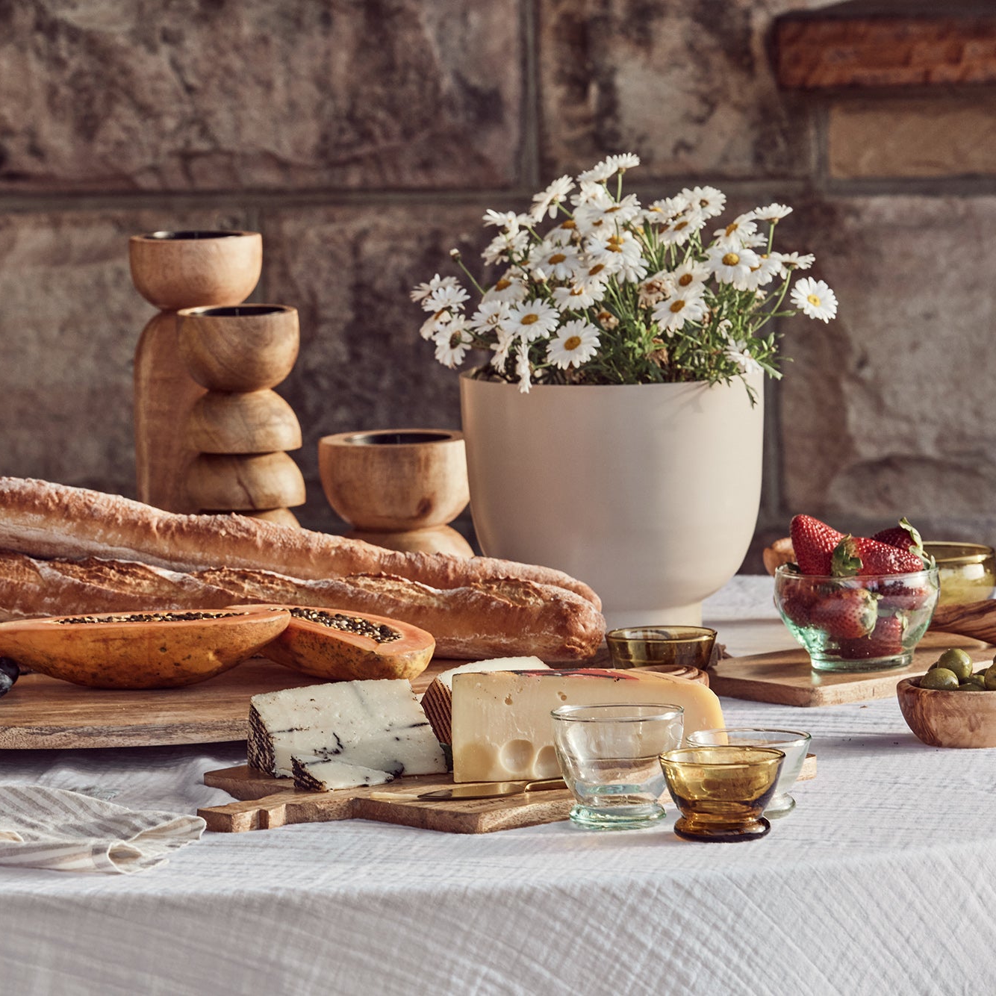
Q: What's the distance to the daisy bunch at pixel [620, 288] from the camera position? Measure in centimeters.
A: 188 cm
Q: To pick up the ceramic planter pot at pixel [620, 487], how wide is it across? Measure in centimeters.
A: 20 cm
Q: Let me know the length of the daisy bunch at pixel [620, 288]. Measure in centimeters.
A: 29 cm
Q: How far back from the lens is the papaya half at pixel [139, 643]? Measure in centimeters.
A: 170 cm
